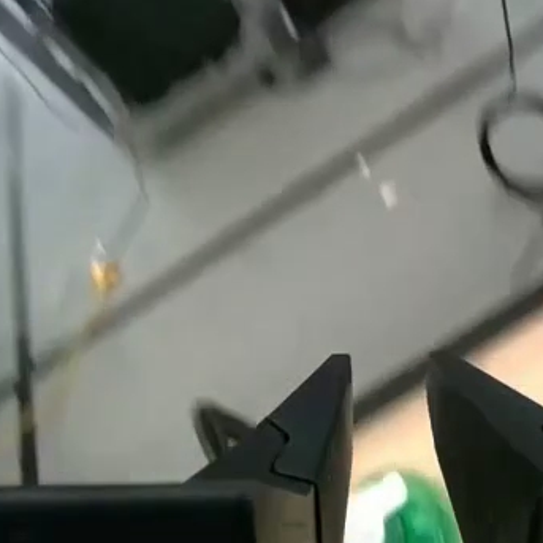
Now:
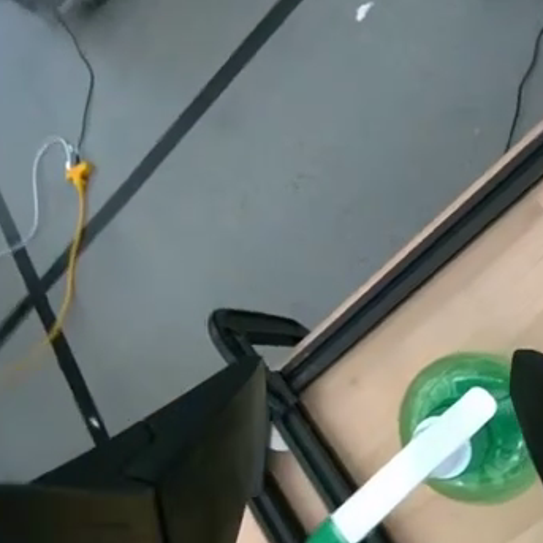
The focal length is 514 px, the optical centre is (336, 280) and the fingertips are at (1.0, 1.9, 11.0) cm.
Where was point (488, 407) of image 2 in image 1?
[400, 490]
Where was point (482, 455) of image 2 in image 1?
out of view
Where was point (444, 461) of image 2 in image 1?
[360, 540]
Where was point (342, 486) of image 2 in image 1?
out of view
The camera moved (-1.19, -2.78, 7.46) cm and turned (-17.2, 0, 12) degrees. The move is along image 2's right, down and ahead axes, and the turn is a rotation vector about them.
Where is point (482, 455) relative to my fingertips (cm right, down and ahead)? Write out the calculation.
Match in image 1: out of view, so can't triangulate
Depth by eye: about 26.4 cm
Right of the camera = (x - centre x) * depth / focal length = (482 - 336) * 26.4 / 514 = 7.5 cm
Down from the camera = (y - centre y) * depth / focal length = (455 - 280) * 26.4 / 514 = 9.0 cm
From the fingertips = (right, down, depth) - fingertips = (7.5, 9.0, 26.4) - (1.0, 1.9, 11.0) = (6.5, 7.1, 15.4) cm
Is that point where the fingertips would close? no
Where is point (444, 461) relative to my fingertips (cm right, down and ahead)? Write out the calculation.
Match in image 1: (360, 540)
Lens distortion: small
Without the rotation = (360, 540) rotated by (17.2, 0, -12) degrees = (391, 359)
Parallax in y = 359 - 461 = -102 px
Pixels from centre = 359 - 280 = 79 px
Depth = (focal length * move down - pixels from centre * move ahead) / parallax = (514 * (-2.78) - 79 * 7.46) / (-102) = (-1428.92 - 589.34) / (-102) = -2018.26 / (-102) = 19.8 cm
Right of the camera = (x - centre x) * depth / focal length = (444 - 336) * 19.8 / 514 = 4.2 cm
Down from the camera = (y - centre y) * depth / focal length = (461 - 280) * 19.8 / 514 = 7.0 cm
From the fingertips = (right, down, depth) - fingertips = (4.2, 7.0, 19.8) - (1.0, 1.9, 11.0) = (3.2, 5.1, 8.8) cm
Is that point where the fingertips would close? no
